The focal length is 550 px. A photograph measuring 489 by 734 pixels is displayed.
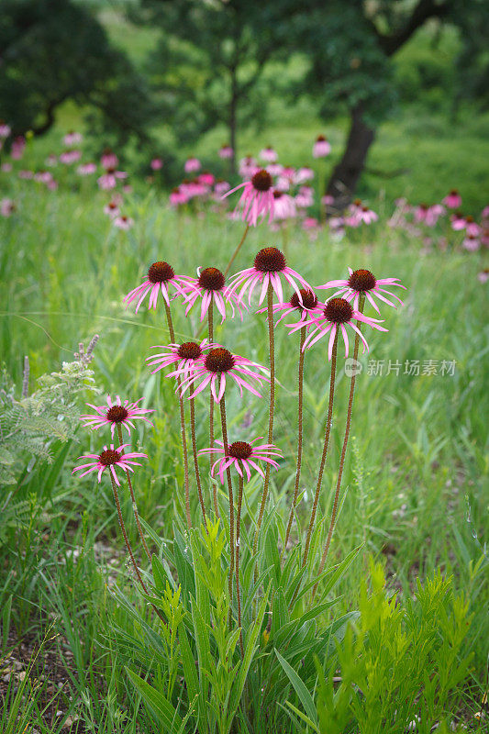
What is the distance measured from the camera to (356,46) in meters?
8.19

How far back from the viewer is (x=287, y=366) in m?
2.40

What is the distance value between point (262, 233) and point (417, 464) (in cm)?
276

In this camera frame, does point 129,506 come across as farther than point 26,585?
Yes

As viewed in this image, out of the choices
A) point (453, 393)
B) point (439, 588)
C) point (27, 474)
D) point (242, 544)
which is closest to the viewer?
point (439, 588)

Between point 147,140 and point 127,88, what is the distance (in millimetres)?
937

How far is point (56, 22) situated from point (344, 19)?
473 centimetres

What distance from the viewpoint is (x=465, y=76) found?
11.8 meters

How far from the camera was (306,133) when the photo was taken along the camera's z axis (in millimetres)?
22016

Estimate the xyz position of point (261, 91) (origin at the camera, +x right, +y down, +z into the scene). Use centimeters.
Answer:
(37, -618, 1230)

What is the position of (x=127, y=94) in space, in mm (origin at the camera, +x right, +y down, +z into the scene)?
(-2137, -5005, 10062)

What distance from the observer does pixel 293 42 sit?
8.90 meters

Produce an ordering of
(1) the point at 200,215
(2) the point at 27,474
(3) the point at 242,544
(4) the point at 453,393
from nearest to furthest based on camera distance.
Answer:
1. (3) the point at 242,544
2. (2) the point at 27,474
3. (4) the point at 453,393
4. (1) the point at 200,215

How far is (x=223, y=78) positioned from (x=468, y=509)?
12.1m

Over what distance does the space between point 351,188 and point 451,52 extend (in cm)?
1514

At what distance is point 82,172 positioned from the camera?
5.69 metres

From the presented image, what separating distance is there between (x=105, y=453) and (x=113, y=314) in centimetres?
161

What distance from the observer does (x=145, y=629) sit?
3.64 feet

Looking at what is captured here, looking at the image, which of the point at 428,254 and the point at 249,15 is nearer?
the point at 428,254

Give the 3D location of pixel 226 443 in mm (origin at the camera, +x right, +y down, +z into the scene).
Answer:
(-33, 137, 979)

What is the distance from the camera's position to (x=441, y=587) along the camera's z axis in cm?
102

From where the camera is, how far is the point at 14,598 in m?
1.42

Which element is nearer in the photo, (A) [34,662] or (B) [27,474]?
(A) [34,662]
